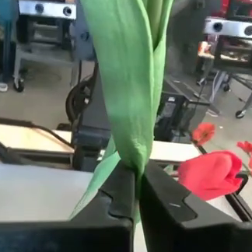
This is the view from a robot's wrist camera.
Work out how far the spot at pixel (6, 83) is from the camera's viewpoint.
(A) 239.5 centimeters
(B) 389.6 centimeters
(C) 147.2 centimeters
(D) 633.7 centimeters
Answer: A
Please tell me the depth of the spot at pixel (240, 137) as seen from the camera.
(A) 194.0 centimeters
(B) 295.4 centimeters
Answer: B
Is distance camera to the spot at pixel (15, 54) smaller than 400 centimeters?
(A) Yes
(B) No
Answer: A
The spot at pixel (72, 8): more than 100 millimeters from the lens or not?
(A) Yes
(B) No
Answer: A
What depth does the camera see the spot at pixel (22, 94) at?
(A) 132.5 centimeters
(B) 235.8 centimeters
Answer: B
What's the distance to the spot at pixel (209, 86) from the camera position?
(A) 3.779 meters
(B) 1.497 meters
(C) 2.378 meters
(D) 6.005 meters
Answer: A
